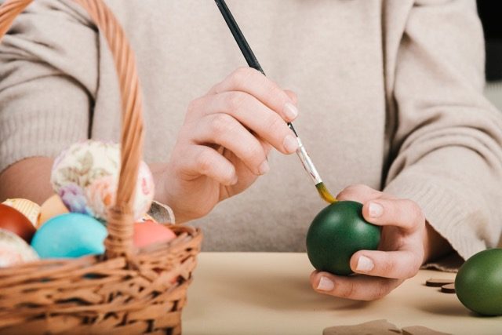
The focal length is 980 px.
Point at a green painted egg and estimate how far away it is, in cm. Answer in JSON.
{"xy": [340, 237], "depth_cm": 68.1}
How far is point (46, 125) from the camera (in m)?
0.978
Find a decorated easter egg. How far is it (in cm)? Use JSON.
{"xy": [96, 180], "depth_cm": 61.0}
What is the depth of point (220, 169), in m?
0.760
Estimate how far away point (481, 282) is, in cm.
67.0
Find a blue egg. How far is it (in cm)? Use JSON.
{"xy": [70, 237], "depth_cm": 57.8}
